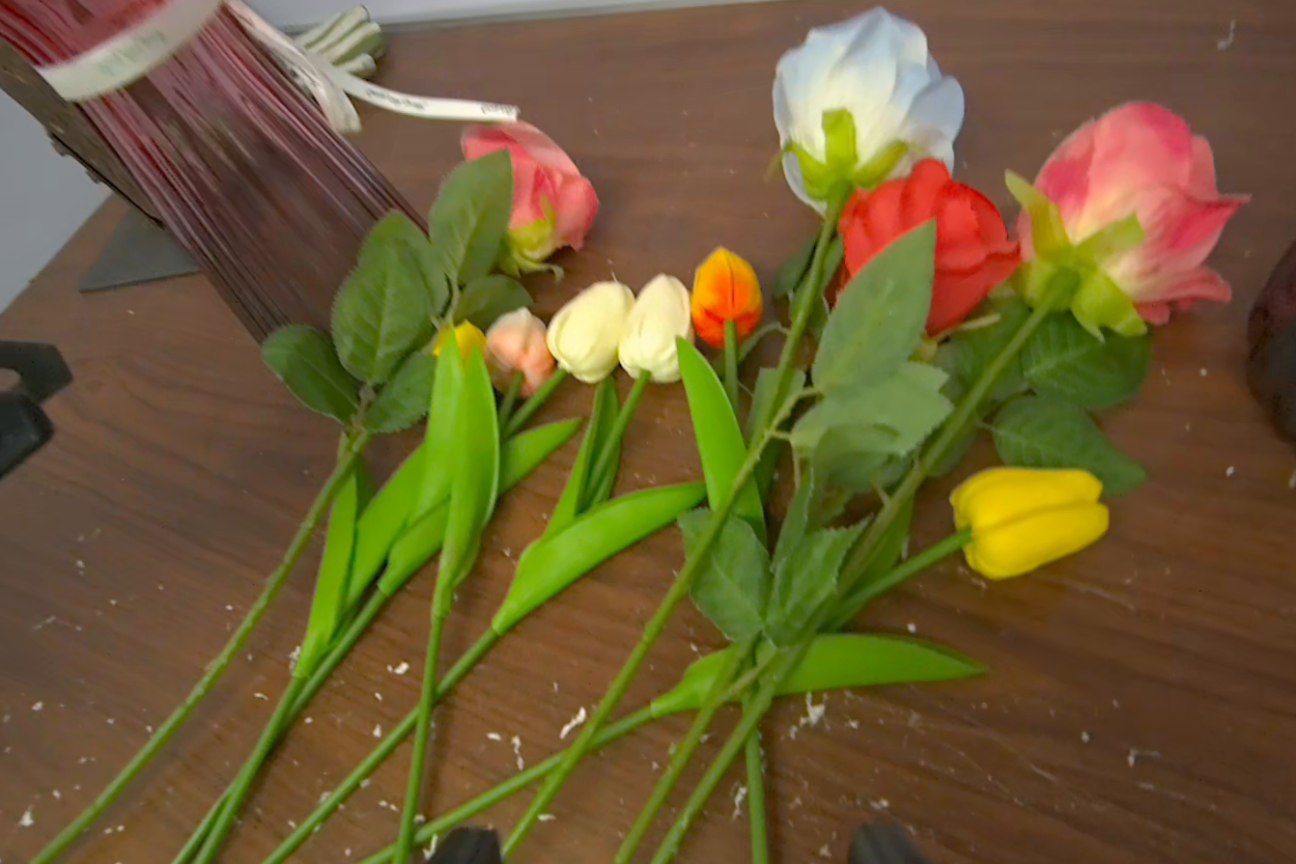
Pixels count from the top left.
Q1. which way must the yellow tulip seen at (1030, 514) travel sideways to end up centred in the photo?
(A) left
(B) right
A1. A

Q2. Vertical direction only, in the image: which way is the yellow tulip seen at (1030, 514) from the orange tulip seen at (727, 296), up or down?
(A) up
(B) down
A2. B

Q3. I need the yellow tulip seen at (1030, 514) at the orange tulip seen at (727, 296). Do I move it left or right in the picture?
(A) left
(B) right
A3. A

